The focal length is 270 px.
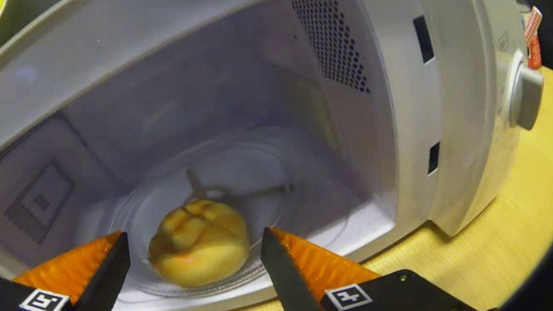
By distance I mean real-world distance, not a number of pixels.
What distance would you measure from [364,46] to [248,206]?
0.168m

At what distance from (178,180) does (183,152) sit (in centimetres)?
5.1

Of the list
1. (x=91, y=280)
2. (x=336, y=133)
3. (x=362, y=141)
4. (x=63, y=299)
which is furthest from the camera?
(x=336, y=133)

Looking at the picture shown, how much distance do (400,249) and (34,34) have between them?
0.244m

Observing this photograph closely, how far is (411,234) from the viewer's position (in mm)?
181

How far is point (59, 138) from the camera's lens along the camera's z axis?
0.766ft

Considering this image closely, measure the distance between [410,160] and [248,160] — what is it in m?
0.170

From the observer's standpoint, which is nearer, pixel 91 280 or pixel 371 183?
pixel 91 280

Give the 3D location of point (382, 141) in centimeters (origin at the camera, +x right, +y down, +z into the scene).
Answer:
(5.8, -0.7, 13.9)

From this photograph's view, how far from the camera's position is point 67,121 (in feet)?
0.799

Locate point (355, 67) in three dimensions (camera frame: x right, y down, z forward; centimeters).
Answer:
(4.1, -4.7, 12.2)

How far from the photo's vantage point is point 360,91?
0.132m

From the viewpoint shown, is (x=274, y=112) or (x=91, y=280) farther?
(x=274, y=112)

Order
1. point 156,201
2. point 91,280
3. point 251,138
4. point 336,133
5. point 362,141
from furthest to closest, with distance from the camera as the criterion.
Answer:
point 251,138 > point 156,201 > point 336,133 > point 362,141 > point 91,280

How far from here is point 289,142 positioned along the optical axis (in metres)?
0.268

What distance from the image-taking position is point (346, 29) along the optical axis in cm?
10.5

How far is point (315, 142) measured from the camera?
0.247 metres

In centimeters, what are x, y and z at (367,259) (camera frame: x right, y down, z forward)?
(7.2, 8.7, 17.8)

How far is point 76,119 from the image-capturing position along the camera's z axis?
249 mm

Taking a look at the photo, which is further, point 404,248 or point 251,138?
point 251,138

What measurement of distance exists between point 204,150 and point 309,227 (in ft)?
0.539

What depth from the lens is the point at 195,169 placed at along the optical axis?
277 mm
